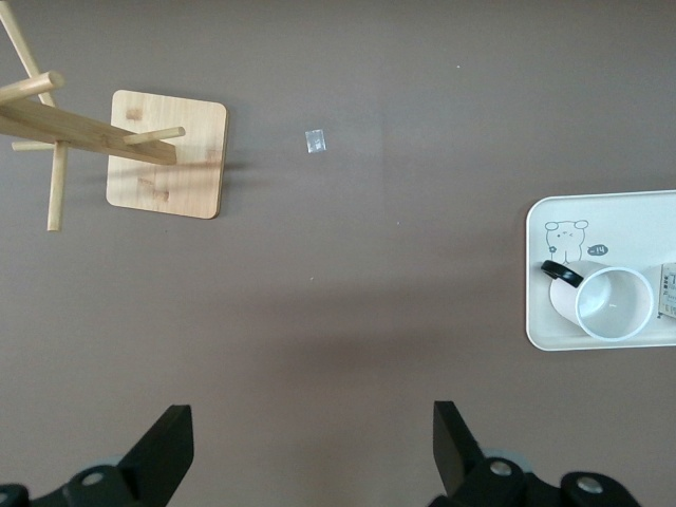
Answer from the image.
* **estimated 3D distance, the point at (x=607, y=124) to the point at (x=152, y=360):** 73.2cm
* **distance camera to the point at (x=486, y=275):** 58.1cm
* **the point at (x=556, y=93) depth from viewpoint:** 54.6cm
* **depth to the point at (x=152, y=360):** 61.8cm
